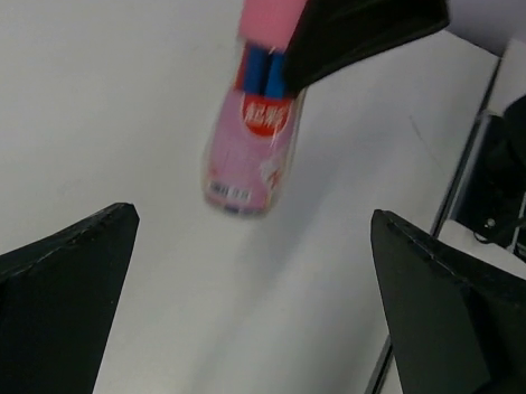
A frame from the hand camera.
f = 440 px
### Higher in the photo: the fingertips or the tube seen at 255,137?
the tube seen at 255,137

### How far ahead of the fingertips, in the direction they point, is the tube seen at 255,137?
0.071 m

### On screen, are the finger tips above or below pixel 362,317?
above

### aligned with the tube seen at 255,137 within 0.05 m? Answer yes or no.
yes

